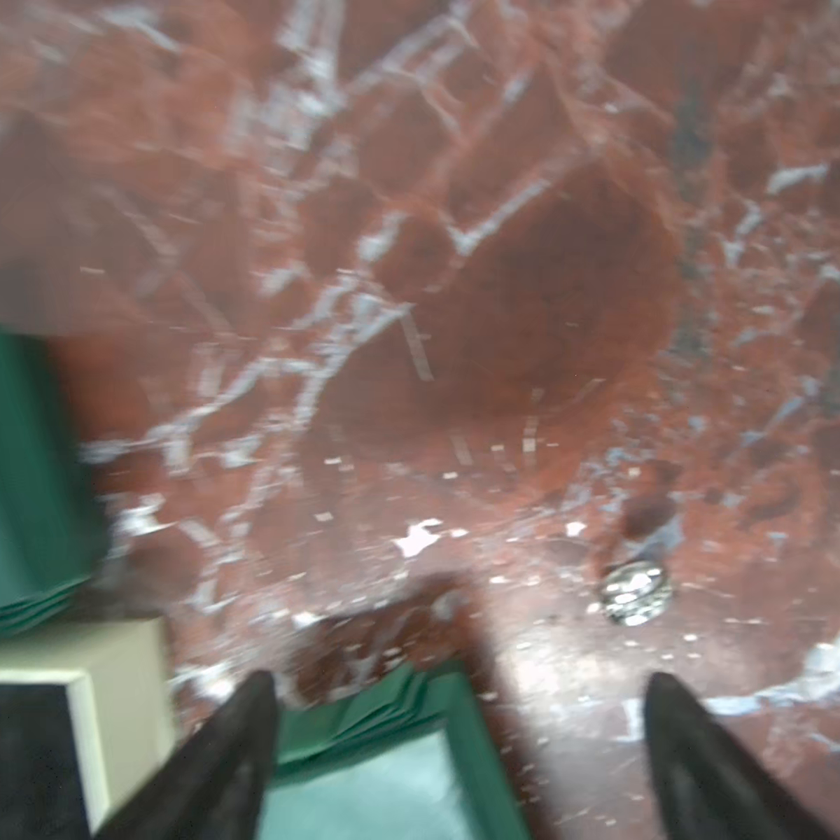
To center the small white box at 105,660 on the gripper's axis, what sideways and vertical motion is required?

left by 11.7 cm, then down by 4.9 cm

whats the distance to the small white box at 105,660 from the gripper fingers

13.5 cm

